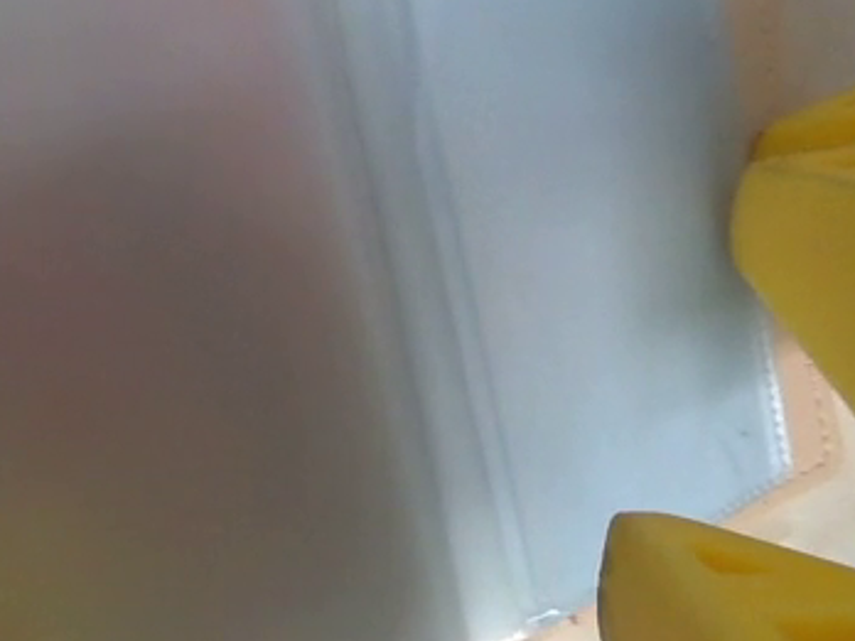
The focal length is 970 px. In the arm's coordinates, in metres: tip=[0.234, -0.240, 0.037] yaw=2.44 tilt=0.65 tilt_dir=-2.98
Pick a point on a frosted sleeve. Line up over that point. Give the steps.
Frosted sleeve: pixel (121, 291)
Where the gripper would land: (333, 555)
Offset right in the picture ≈ -0.024 m
Offset up in the picture ≈ 0.027 m
Picture right, in the arm's axes = (cos(yaw), sin(yaw)) = (cos(2.44), sin(2.44)) = (-0.764, 0.645)
Picture up, in the arm's axes = (-sin(yaw), cos(yaw)) = (-0.645, -0.764)
Move = offset right · picture right + offset up · picture up = -0.024 · (-0.764, 0.645) + 0.027 · (-0.645, -0.764) = (0.001, -0.036) m
Goal = tip + move = (0.234, -0.240) + (0.001, -0.036) = (0.235, -0.276) m
Distance to move = √(0.001² + (-0.036)²) = 0.036 m
Lined up before moving (within 0.02 m)? 0.036 ≥ 0.02, so no
